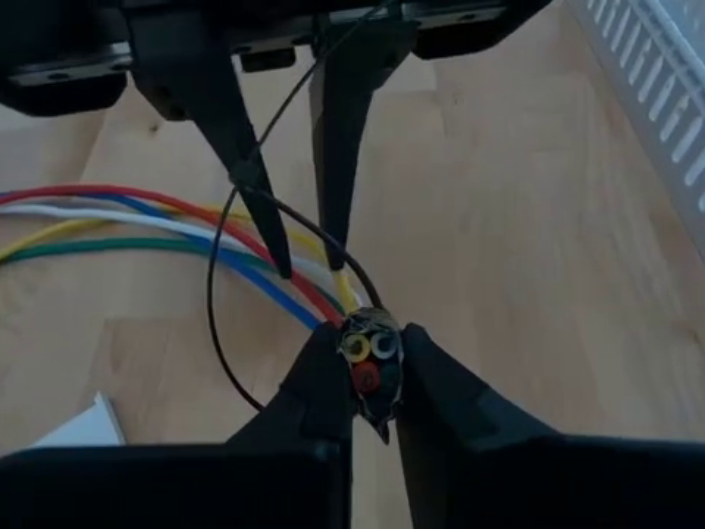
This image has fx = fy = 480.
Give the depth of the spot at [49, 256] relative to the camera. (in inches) 9.8 inches
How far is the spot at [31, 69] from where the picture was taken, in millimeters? 126 millimeters
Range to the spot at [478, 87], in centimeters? 28.9 centimeters
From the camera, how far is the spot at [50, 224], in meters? 0.261 meters
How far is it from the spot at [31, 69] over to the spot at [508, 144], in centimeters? 22.1 centimeters
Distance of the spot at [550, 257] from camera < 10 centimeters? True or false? false
